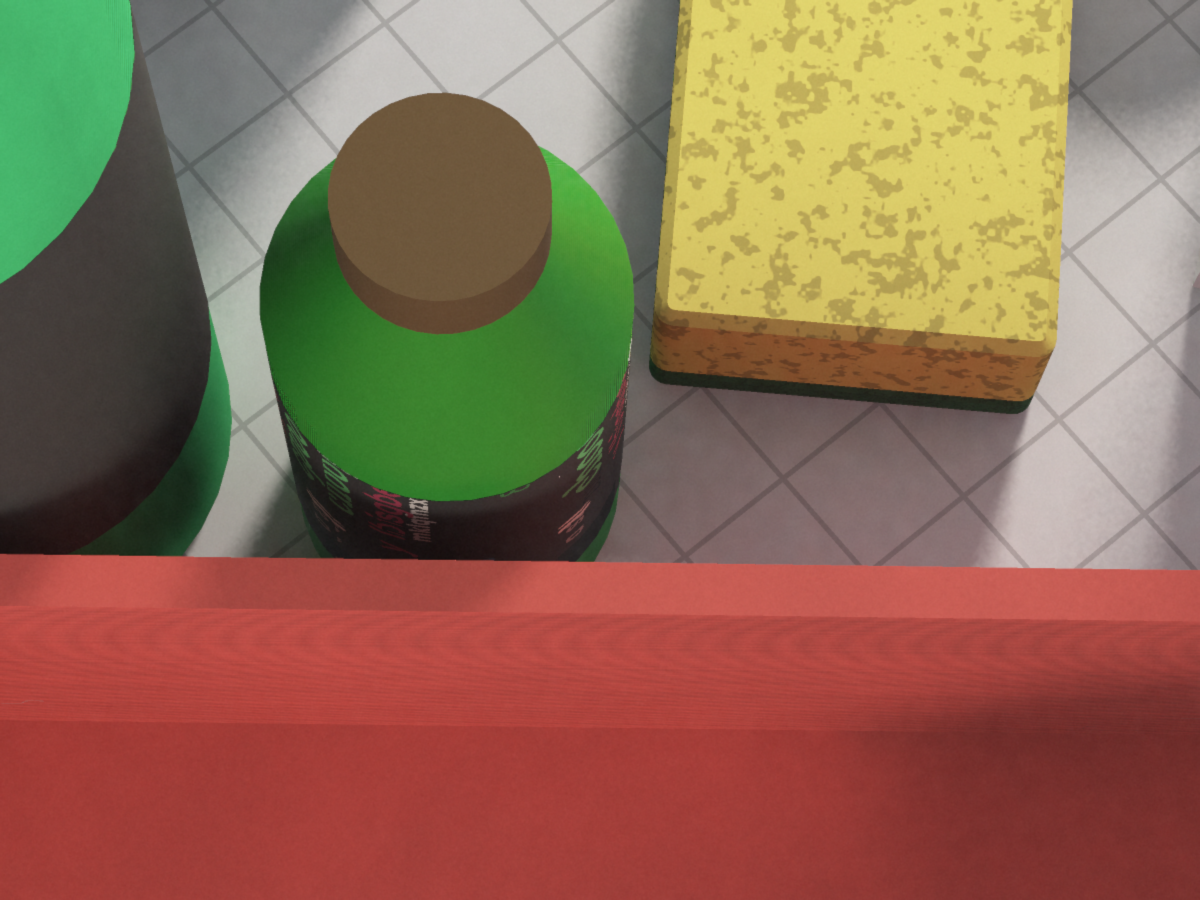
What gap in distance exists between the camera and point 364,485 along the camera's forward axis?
500 millimetres

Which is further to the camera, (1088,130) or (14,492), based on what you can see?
(1088,130)

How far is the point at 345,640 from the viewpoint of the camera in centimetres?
51.0

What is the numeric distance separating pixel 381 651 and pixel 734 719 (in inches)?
2.73

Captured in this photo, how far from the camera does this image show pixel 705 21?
56.9 cm

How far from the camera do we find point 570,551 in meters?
0.550

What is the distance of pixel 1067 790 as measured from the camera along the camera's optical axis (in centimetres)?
56.1

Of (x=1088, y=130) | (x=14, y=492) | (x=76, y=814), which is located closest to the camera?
(x=14, y=492)

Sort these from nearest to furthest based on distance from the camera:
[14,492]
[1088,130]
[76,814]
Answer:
1. [14,492]
2. [76,814]
3. [1088,130]

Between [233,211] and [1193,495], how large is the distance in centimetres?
17.1

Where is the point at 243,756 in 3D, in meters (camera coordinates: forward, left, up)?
(0.560, 0.058, -0.050)

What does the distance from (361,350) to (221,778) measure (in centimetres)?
11.1

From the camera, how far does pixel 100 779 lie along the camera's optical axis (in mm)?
558

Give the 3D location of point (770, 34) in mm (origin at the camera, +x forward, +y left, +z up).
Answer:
(569, -28, 69)

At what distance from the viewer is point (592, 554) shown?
56.8cm

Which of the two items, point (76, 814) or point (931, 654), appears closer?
point (931, 654)

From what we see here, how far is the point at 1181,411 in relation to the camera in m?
0.584

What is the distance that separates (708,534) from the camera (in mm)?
576

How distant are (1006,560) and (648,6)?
11.8 cm

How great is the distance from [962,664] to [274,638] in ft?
0.342

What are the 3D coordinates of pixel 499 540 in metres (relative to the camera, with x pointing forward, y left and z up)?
(0.521, 0.015, -0.014)

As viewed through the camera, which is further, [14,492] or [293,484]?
[293,484]

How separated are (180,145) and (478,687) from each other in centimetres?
12.0
